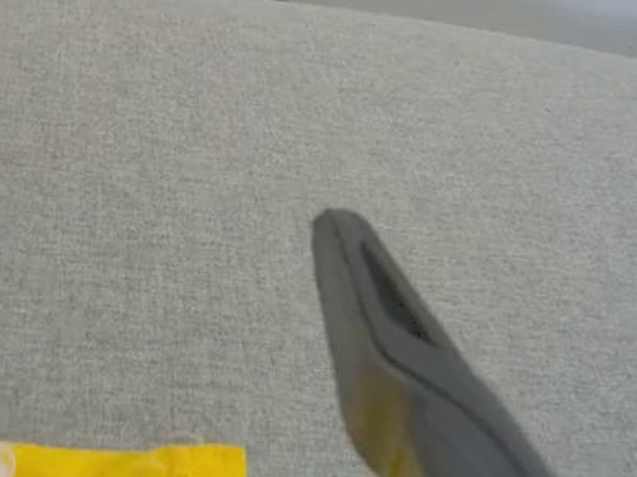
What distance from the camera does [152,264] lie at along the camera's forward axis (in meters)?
0.228

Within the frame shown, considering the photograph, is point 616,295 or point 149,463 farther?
point 616,295

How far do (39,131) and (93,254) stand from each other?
0.051 metres

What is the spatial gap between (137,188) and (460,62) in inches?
6.68

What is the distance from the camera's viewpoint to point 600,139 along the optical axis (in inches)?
13.72

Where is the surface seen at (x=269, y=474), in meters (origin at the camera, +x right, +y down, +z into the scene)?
(-0.012, 0.057, 0.205)

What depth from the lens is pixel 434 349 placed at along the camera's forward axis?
3.38 inches

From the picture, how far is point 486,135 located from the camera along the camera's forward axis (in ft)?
1.056

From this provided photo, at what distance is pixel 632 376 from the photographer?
0.271m

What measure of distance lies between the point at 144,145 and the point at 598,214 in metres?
0.164

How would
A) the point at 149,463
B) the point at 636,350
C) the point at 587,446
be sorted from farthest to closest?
the point at 636,350 > the point at 587,446 > the point at 149,463

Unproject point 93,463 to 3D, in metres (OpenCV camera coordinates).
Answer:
(-0.051, 0.052, 0.183)

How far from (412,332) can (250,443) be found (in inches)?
5.01

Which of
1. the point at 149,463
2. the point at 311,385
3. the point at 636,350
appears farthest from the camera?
the point at 636,350

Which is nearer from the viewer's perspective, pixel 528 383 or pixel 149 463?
pixel 149 463

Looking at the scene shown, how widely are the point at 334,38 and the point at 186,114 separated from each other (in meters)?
0.095

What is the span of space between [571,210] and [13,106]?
0.645 ft

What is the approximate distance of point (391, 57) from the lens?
0.341 metres

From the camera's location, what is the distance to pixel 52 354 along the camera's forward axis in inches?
7.88

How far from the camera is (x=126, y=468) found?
0.186 metres

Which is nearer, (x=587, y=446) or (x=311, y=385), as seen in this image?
(x=311, y=385)

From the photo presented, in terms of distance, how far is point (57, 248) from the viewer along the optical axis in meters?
0.219

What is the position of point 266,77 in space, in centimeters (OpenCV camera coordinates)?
(-1.9, -6.0, 30.3)
